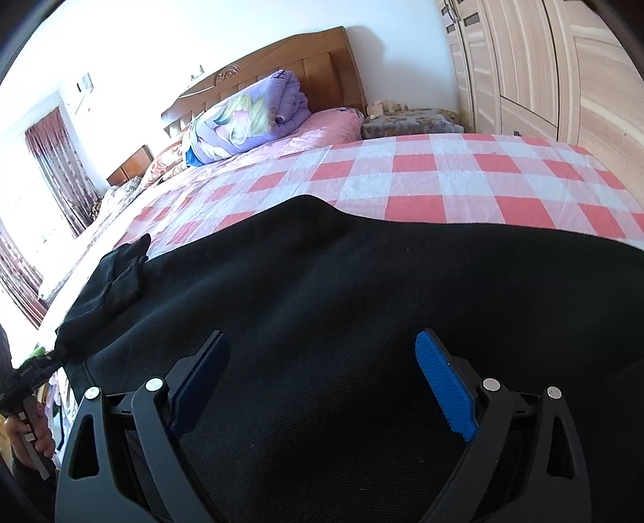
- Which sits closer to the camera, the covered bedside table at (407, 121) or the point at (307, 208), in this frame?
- The point at (307, 208)
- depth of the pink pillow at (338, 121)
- 41.5 inches
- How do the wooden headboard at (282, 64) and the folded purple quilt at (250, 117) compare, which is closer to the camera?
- The folded purple quilt
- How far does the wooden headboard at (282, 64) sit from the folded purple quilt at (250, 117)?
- 24.6 inches
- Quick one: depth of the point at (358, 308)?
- 5.6 inches
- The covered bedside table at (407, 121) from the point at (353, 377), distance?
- 53.4 inches
